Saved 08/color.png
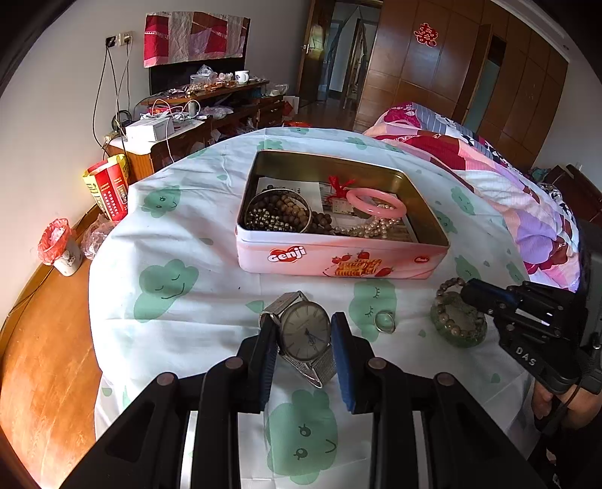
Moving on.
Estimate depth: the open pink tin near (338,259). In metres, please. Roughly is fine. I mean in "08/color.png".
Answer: 0.19 m
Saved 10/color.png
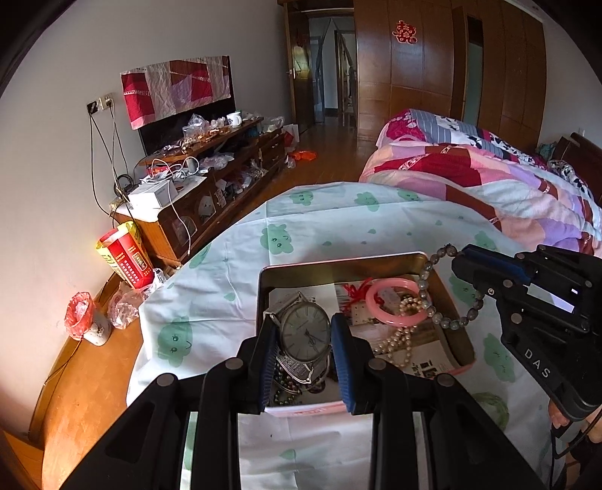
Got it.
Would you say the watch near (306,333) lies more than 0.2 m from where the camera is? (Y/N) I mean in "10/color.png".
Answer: N
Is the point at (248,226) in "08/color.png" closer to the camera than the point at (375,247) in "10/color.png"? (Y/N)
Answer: Y
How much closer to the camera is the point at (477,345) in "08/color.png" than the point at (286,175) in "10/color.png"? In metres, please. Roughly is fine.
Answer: 1.77 m
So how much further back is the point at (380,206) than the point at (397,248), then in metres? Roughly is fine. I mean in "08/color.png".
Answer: 0.09 m
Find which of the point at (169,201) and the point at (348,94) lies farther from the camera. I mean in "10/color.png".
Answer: The point at (348,94)
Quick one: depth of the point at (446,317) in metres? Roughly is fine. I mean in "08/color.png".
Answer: 0.17 m
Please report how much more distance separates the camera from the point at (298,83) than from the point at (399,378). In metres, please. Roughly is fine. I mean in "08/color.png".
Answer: 2.40 m
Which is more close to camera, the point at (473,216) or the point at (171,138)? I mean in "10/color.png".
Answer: The point at (473,216)
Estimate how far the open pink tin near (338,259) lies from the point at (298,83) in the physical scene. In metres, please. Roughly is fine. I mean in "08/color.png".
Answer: 3.28 m
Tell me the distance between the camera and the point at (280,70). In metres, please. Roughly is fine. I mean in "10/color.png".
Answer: 2.13 m
